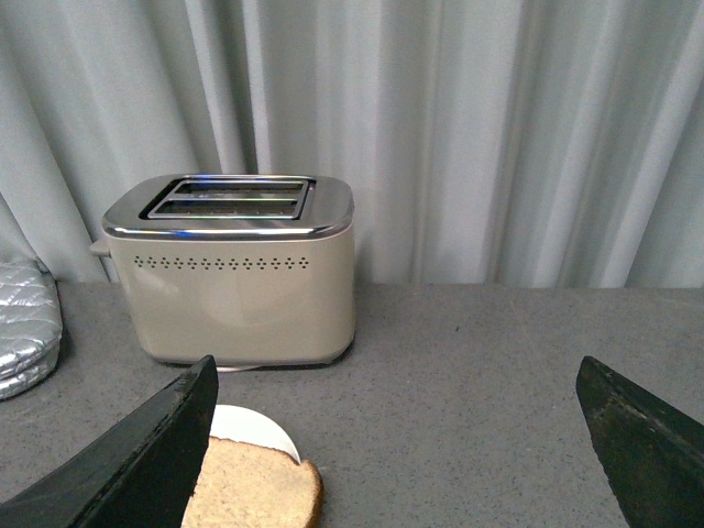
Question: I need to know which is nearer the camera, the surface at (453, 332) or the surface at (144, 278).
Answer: surface at (144, 278)

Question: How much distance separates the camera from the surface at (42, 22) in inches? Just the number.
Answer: 20.1

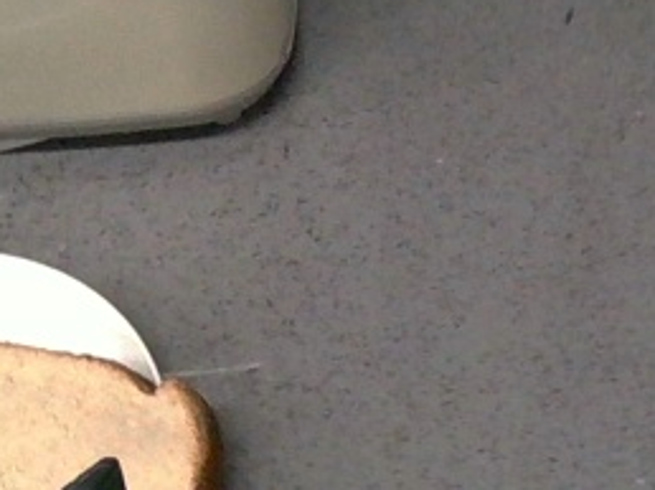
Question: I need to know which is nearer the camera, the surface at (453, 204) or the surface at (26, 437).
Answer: surface at (26, 437)

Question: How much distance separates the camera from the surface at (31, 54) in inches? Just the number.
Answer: 15.5

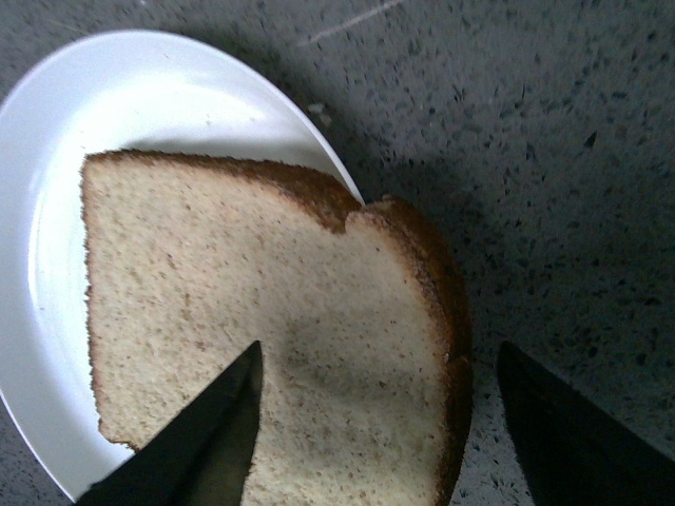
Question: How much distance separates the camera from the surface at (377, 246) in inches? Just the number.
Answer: 3.4

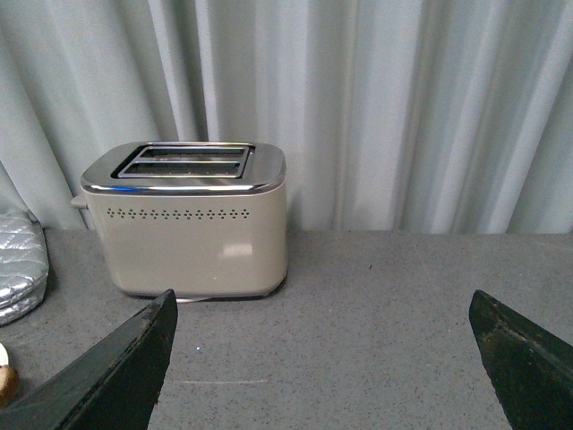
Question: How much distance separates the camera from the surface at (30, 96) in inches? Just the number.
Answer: 22.2

